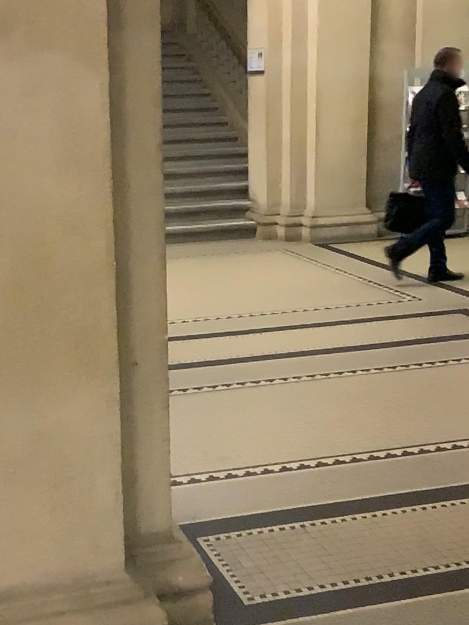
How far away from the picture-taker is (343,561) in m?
3.42

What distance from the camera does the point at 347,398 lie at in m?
5.05

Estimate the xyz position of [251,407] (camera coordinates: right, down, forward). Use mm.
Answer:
(82, 455, 4907)

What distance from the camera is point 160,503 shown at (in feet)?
9.61

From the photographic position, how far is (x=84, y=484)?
8.77 feet

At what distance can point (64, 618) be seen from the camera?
265cm

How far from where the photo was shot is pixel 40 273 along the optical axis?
2509 millimetres

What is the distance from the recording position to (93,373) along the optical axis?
2626mm

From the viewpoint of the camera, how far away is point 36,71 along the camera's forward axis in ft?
7.91

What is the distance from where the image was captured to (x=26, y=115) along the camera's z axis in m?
2.41
